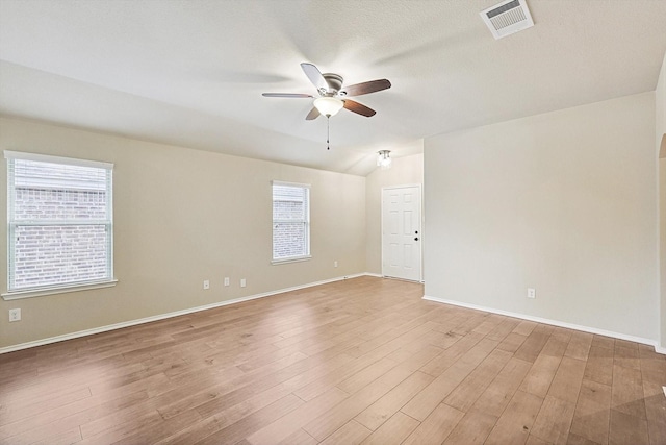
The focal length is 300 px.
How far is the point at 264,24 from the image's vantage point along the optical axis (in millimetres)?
2113

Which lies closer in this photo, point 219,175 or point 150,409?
point 150,409

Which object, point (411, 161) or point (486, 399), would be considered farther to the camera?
point (411, 161)

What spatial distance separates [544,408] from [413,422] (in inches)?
38.9

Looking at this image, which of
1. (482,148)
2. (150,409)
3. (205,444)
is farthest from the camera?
(482,148)

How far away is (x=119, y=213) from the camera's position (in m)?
3.89

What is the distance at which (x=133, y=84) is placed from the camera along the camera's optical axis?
118 inches

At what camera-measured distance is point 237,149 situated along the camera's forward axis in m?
4.88

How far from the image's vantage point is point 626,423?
201cm

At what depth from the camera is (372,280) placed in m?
6.75

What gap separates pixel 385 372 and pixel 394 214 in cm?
453

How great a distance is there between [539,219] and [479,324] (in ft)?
5.11

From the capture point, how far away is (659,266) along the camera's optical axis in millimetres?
3156

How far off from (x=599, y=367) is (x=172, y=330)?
4522 mm

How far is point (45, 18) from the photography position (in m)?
2.02

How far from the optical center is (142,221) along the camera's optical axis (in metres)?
4.08

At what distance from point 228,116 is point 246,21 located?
1992mm

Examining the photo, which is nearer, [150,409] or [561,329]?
[150,409]

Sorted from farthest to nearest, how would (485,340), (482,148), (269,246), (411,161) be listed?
(411,161)
(269,246)
(482,148)
(485,340)

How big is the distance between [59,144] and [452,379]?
4775 mm

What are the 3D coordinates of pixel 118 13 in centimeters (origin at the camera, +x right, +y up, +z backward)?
(-139, 135, -198)

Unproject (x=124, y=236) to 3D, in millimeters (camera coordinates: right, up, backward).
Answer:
(-2689, -174, -3930)

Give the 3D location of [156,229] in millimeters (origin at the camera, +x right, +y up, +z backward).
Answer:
(-2440, -101, -4219)
